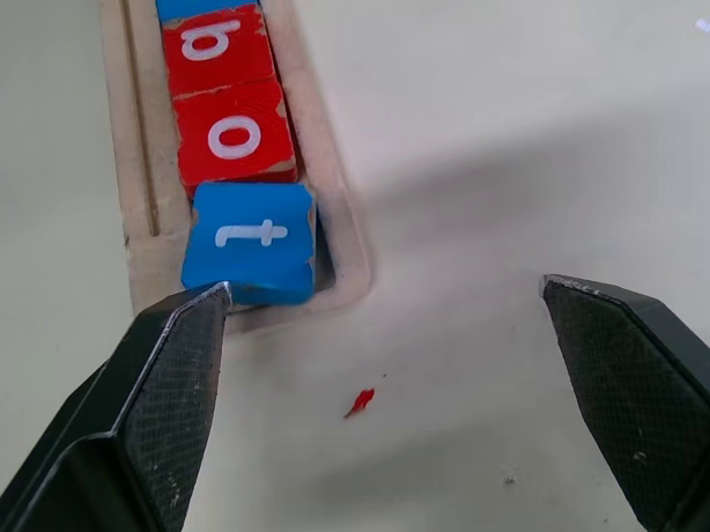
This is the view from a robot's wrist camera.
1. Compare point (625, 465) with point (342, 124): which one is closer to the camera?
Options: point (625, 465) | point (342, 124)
point (625, 465)
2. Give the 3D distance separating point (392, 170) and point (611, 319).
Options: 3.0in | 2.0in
3.0in
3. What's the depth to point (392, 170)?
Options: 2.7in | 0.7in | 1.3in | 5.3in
5.3in
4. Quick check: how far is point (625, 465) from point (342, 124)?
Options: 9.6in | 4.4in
4.4in
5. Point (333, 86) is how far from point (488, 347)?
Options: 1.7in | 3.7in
3.7in
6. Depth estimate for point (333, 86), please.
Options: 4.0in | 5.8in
5.8in
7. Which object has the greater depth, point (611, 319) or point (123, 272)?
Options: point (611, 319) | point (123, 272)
point (123, 272)
